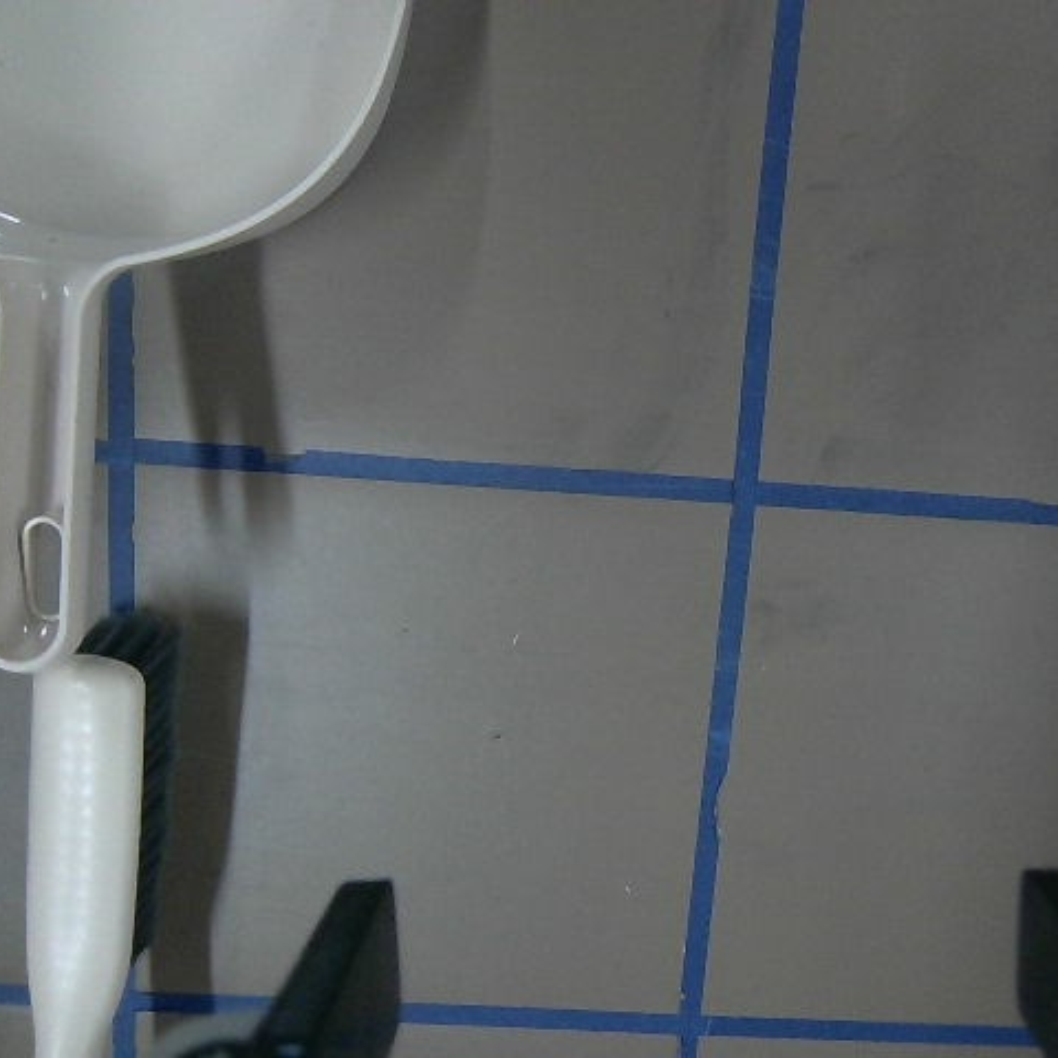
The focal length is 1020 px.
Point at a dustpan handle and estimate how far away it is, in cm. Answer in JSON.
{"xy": [42, 375], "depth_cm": 31.6}
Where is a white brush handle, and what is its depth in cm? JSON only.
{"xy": [87, 710], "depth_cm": 34.5}
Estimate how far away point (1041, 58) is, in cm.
38.0
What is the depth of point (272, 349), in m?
0.39
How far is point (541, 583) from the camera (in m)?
0.41
